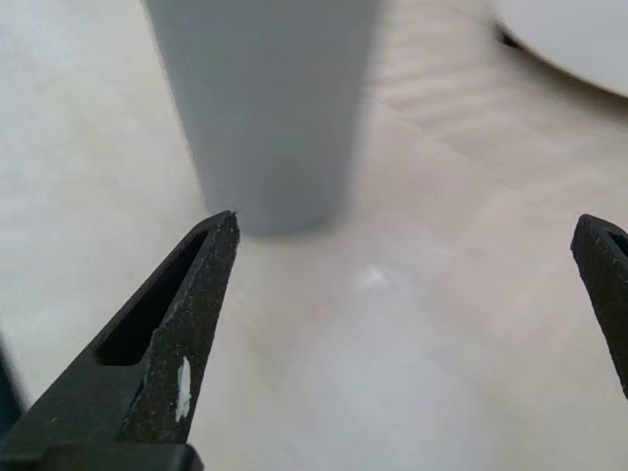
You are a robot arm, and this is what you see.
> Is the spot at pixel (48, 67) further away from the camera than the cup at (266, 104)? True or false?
true
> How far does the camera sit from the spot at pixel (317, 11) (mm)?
Roughly 114 millimeters from the viewpoint.
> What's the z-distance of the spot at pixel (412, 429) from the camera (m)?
Maybe 0.126 meters.
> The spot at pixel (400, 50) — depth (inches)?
Estimated at 11.8 inches.
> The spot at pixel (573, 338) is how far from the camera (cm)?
I'd estimate 14.7 centimeters.
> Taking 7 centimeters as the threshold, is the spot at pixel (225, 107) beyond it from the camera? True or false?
true
